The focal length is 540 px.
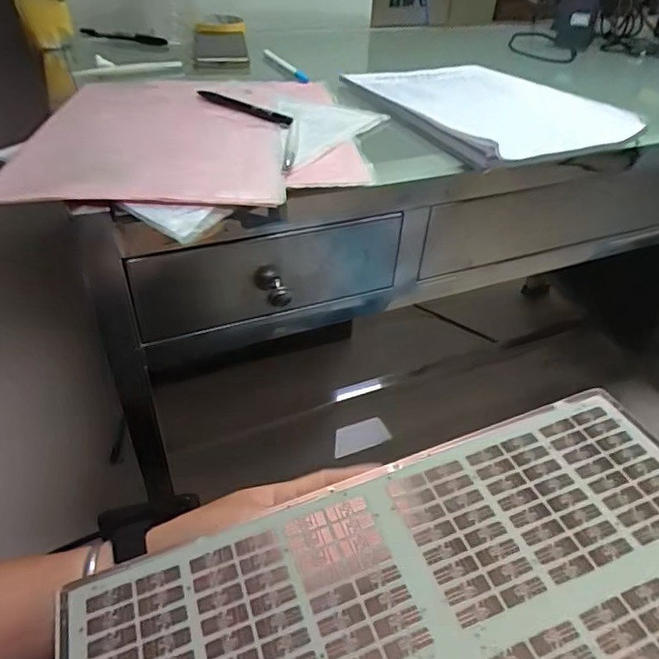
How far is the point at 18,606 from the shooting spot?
1.088 ft

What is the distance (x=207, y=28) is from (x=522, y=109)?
0.453 metres

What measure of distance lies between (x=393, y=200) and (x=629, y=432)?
265mm

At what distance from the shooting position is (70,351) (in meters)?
1.049

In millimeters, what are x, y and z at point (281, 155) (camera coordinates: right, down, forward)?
(-41, -149, 458)

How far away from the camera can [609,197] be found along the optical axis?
0.613 metres

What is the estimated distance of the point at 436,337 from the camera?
1473mm

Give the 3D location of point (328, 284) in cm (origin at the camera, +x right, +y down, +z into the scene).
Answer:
(-0.1, -4.3, 51.4)

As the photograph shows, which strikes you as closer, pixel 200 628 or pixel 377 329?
pixel 200 628

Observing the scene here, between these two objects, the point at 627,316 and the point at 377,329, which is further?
the point at 377,329

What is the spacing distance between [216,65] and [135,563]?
60.0 cm

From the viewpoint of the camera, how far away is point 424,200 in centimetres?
49.9

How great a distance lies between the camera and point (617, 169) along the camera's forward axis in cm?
59.1

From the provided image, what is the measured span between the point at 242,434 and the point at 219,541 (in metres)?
0.696

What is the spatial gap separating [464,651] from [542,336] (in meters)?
1.172

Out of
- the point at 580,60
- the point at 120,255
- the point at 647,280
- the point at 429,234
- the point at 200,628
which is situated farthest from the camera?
the point at 647,280

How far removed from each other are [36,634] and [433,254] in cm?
44.8

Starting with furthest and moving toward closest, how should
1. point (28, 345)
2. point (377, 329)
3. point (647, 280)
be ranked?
point (377, 329), point (647, 280), point (28, 345)

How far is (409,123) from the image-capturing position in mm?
555

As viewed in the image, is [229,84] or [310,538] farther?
[229,84]

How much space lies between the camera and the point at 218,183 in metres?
0.409

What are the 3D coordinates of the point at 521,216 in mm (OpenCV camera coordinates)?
(205, -121, 573)

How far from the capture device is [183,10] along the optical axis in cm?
74.0
